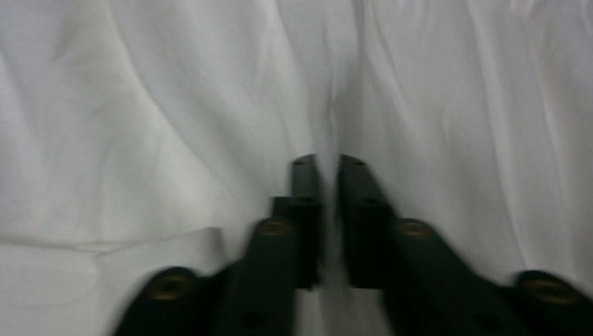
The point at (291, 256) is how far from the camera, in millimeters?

63

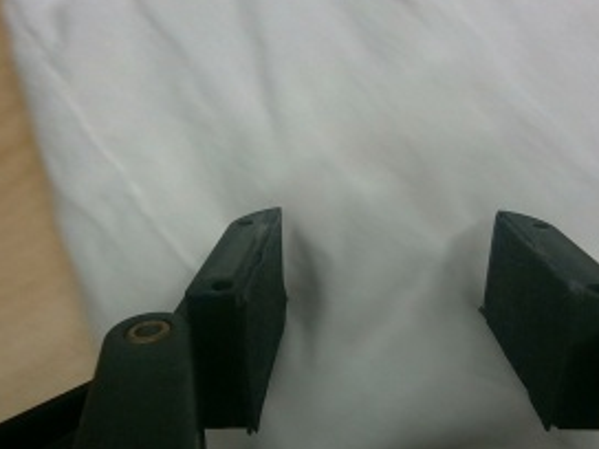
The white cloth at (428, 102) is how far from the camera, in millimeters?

150

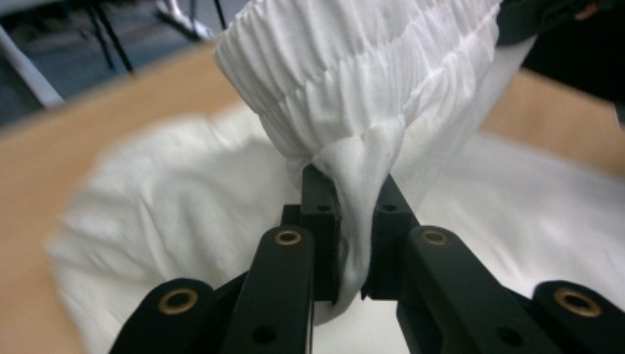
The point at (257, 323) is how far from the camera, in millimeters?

52

